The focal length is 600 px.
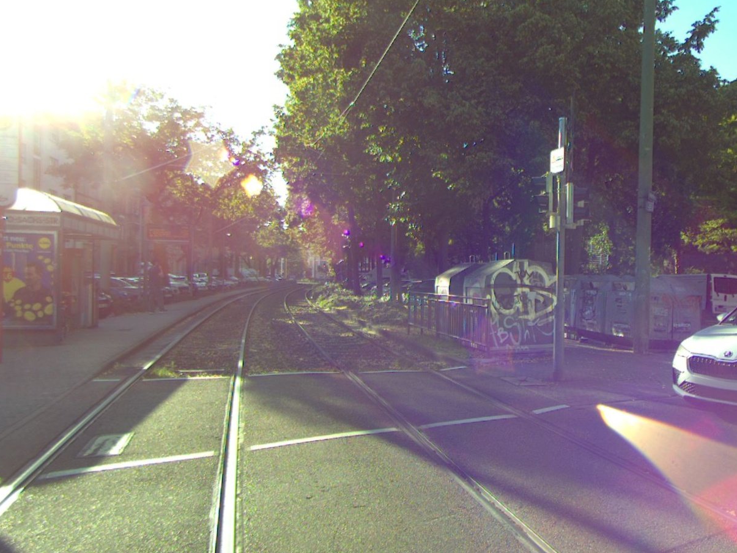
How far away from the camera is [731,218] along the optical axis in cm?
4516

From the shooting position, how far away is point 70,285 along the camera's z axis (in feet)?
50.4

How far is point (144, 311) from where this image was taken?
63.4ft

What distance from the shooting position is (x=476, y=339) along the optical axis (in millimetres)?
11872

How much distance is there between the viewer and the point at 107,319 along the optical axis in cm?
1680

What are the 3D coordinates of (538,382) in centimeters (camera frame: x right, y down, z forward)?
(223, 133, 772)

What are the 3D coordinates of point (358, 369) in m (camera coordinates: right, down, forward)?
(-0.14, 1.34, 9.08)

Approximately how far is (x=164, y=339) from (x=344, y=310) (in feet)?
35.2

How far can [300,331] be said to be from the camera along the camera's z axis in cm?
1573

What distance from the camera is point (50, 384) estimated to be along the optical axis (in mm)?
7913

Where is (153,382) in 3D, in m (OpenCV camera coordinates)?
(-2.75, 1.31, 8.06)

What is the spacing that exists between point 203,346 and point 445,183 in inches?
377

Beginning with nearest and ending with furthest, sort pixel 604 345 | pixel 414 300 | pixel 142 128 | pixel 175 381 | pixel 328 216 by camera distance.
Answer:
pixel 175 381 → pixel 604 345 → pixel 414 300 → pixel 142 128 → pixel 328 216

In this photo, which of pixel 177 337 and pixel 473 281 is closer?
pixel 473 281

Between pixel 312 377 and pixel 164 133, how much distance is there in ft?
92.5

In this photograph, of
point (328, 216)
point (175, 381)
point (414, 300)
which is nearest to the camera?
point (175, 381)

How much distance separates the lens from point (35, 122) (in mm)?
53644

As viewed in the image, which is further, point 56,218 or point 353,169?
point 353,169

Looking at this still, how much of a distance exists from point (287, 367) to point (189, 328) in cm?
828

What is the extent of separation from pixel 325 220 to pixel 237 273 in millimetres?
12482

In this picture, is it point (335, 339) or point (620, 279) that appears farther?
point (335, 339)

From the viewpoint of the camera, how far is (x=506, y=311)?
1160cm

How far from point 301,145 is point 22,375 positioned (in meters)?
20.8
